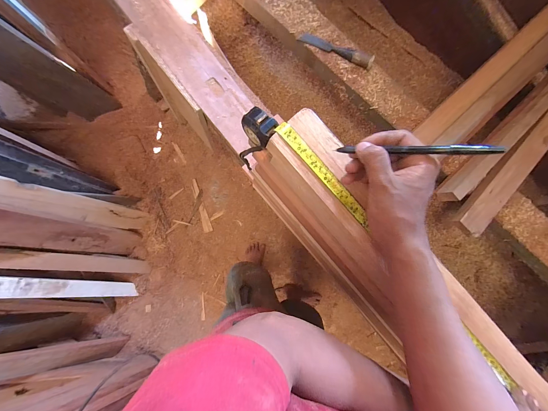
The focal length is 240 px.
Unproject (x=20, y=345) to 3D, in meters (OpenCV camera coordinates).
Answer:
(-0.970, 0.535, 0.921)

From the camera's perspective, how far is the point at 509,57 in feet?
2.320

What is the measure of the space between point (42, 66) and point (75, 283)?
0.807 meters

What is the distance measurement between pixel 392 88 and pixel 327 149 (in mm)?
618

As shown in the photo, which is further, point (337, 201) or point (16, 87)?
point (16, 87)

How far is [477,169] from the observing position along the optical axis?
0.671m

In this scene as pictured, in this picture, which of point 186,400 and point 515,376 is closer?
point 186,400

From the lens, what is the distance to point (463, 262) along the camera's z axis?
108.9 centimetres

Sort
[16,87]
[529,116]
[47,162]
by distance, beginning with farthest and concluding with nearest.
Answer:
[16,87], [47,162], [529,116]

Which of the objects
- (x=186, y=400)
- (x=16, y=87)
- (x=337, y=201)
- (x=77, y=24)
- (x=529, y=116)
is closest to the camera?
(x=186, y=400)

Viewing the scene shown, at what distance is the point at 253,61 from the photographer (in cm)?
101.0

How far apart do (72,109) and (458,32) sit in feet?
5.581

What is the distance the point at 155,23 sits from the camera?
673 millimetres

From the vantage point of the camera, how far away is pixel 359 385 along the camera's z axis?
0.888 feet

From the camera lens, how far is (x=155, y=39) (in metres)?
0.670

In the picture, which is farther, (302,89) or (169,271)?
(169,271)

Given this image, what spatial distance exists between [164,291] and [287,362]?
121.9 centimetres

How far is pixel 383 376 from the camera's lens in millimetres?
291

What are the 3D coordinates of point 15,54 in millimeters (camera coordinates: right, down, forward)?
(-817, -476, 762)

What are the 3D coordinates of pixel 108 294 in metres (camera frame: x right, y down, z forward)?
(-0.765, 0.410, 1.114)

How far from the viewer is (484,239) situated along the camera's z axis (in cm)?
100.6

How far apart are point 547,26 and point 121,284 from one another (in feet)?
6.143

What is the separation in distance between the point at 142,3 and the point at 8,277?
3.089ft
